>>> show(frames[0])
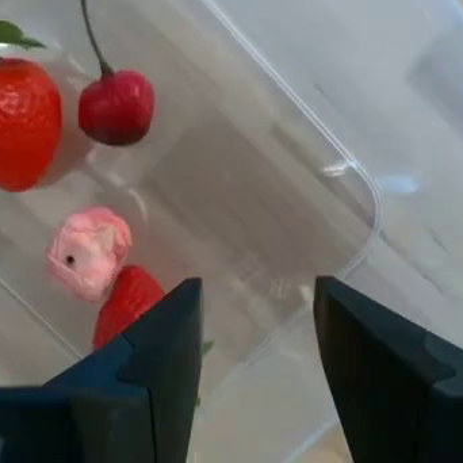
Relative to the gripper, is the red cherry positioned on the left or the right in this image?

Left

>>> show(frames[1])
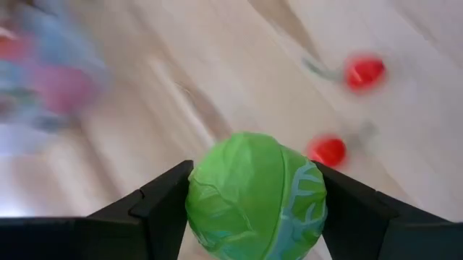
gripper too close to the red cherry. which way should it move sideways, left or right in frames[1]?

Left

